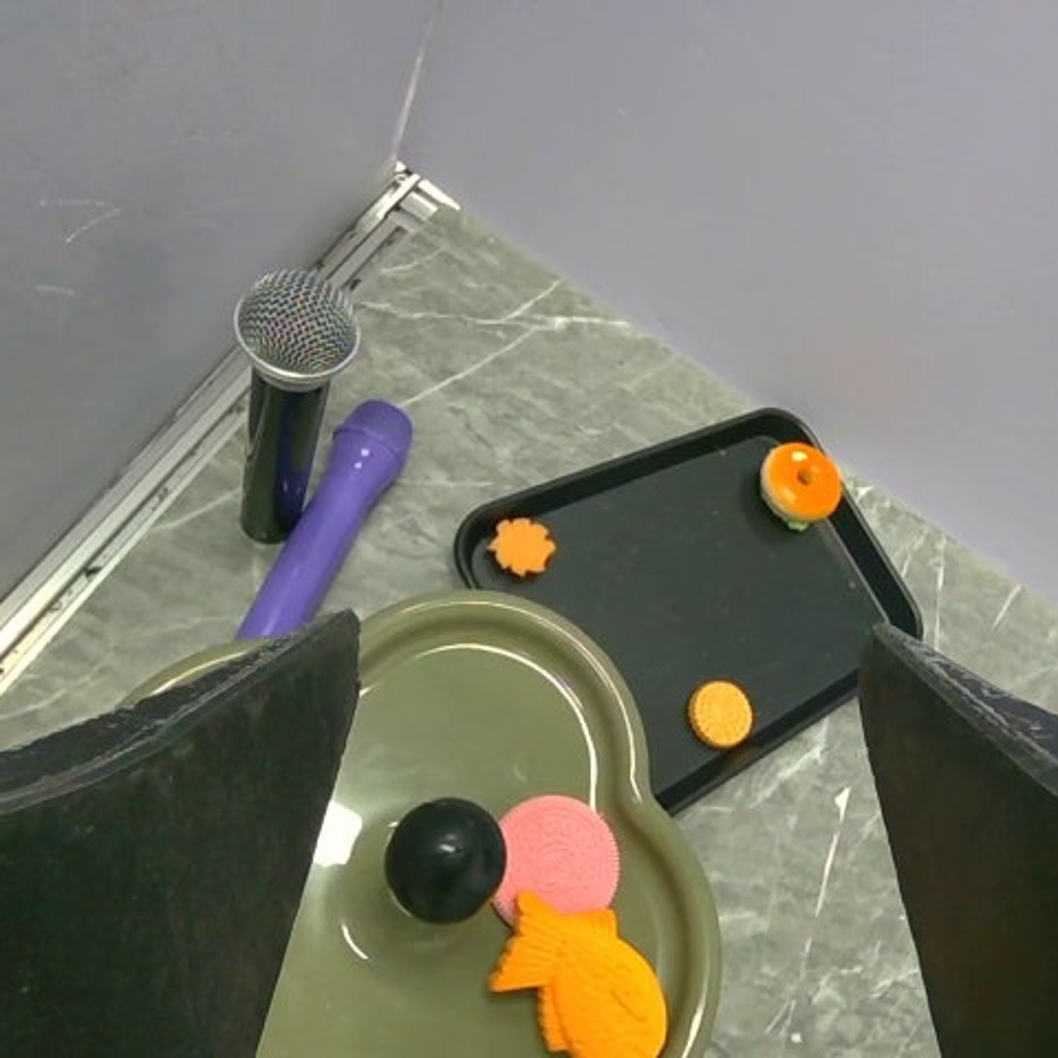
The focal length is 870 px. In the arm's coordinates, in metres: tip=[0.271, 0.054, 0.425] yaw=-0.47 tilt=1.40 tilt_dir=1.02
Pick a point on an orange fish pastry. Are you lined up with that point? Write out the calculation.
Orange fish pastry: at (596, 990)
Spot straight below the gripper: (410, 805)
Gap right in the picture ≈ 0.057 m
Gap up in the picture ≈ -0.053 m
Picture right, in the arm's axes = (cos(yaw), sin(yaw)) = (cos(-0.47), sin(-0.47)) = (0.892, -0.453)
Picture up, in the arm's axes = (-sin(yaw), cos(yaw)) = (0.453, 0.892)
Move = gap right × picture right + gap up × picture up = 0.057 × (0.892, -0.453) + (-0.053) × (0.453, 0.892) = (0.027, -0.073) m
New position = tip + move = (0.271, 0.054) + (0.027, -0.073) = (0.298, -0.019) m
Distance to move = √(0.027² + (-0.073)²) = 0.078 m
Lined up (within 0.02 m)? 0.078 ≥ 0.02, so no
